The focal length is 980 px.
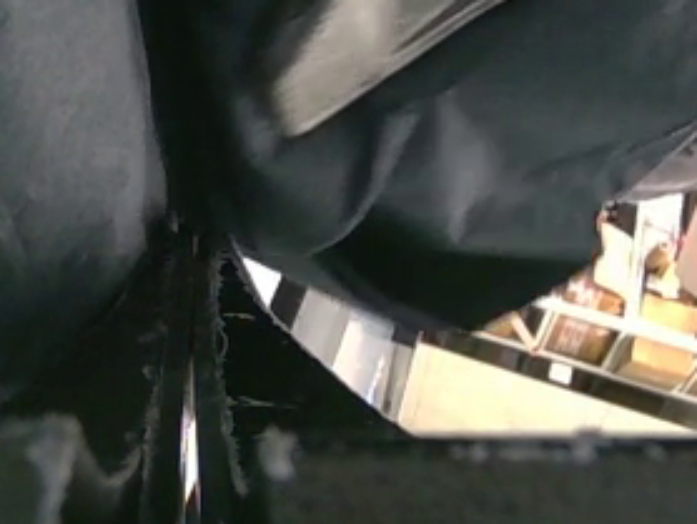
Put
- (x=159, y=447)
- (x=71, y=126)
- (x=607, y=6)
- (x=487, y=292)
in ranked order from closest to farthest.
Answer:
(x=159, y=447) < (x=71, y=126) < (x=607, y=6) < (x=487, y=292)

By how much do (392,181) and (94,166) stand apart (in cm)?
4.3

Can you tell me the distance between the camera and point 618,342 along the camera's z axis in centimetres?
445.3

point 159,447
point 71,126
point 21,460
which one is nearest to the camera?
point 21,460

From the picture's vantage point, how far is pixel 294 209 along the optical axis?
0.126 m

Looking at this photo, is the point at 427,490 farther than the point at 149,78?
No

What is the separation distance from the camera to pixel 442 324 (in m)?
0.145

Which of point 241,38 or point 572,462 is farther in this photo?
point 241,38

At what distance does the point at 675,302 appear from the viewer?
4430 mm

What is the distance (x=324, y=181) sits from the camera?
0.407 feet

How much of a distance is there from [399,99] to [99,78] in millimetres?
41

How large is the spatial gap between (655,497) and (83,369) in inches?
2.59

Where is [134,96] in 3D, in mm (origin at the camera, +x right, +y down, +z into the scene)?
(-24, -19, 108)

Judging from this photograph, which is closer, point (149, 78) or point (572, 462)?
point (572, 462)

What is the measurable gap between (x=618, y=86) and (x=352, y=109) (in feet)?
0.105

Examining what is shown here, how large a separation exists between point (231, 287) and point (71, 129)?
3.2cm

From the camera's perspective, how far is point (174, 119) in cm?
12.8

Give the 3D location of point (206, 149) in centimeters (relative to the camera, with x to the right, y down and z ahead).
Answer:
(-1.9, -1.5, 12.8)

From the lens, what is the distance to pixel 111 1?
9.5cm

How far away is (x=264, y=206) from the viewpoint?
12.7 centimetres

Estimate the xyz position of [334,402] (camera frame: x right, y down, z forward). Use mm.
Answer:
(-1, 12, 87)

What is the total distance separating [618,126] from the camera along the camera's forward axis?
0.125m
